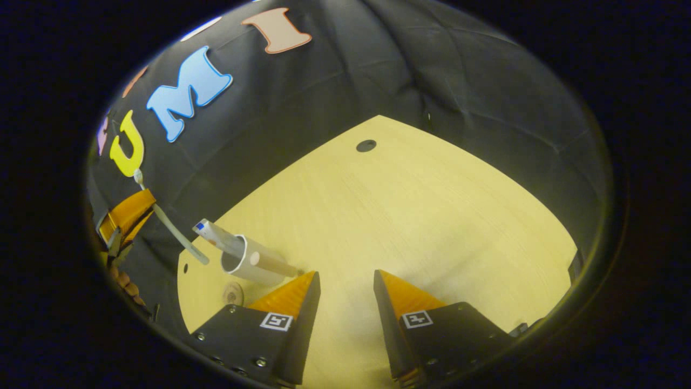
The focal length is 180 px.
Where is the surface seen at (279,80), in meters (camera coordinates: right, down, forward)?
(-0.222, -0.441, 0.412)

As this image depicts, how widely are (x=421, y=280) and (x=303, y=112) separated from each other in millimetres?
621

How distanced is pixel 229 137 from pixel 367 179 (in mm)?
493

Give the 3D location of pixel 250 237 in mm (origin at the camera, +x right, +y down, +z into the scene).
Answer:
(-253, 115, 395)

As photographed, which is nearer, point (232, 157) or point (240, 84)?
point (240, 84)

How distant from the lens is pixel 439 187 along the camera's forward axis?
276mm

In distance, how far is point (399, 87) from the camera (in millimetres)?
534

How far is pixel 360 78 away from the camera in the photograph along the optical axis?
50.7cm

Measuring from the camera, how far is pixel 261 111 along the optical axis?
45.5 cm

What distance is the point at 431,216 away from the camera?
0.819 feet

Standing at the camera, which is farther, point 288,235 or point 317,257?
point 288,235

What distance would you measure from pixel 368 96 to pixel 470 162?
1.625 ft

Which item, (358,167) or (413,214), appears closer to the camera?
(413,214)

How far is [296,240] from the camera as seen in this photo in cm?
33.0

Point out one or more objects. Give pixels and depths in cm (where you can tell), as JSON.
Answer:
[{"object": "toothpaste tube", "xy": [216, 235], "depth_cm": 21.0}, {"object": "white cup", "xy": [248, 267], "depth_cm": 21.7}, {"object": "small round coaster", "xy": [233, 293], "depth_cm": 28.1}, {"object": "toothbrush", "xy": [173, 229]}]

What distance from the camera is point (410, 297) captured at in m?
0.093

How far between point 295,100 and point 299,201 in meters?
0.398

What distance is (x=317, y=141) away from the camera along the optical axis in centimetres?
60.8
